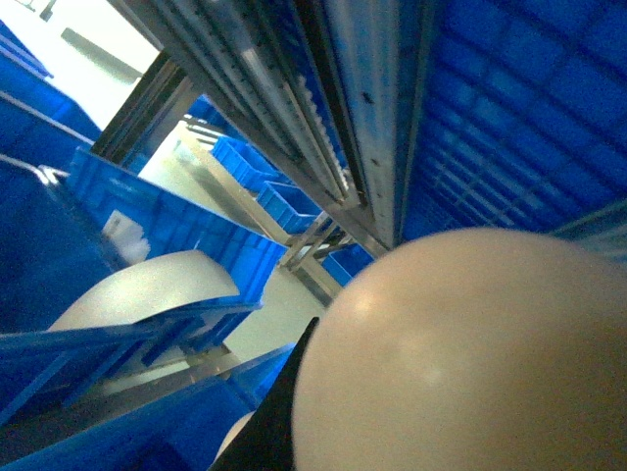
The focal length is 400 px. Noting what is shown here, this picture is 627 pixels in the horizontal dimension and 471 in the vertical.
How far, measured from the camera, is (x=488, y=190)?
0.939 ft

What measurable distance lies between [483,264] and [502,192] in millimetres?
236

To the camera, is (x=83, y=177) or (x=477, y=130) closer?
(x=477, y=130)

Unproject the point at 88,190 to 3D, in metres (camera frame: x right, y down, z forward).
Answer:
(-0.424, -0.096, 0.703)

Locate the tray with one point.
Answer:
[349, 262]

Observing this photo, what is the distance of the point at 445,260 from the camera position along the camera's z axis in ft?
0.220

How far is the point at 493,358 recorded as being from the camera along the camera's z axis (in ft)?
0.183

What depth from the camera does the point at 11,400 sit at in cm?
37.2

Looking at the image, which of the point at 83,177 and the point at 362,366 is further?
the point at 83,177

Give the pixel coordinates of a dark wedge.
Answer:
(280, 411)

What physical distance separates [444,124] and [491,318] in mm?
207

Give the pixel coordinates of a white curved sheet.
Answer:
(148, 288)

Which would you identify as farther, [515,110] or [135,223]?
[135,223]

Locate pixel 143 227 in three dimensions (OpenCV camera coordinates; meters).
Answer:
(-0.319, -0.030, 0.691)

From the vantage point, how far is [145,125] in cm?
82.4

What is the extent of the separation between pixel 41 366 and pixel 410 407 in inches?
17.45

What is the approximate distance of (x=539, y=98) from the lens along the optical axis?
0.538 ft

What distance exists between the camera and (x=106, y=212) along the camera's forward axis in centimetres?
69.9

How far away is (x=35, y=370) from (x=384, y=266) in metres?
0.432

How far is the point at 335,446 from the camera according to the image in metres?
0.062
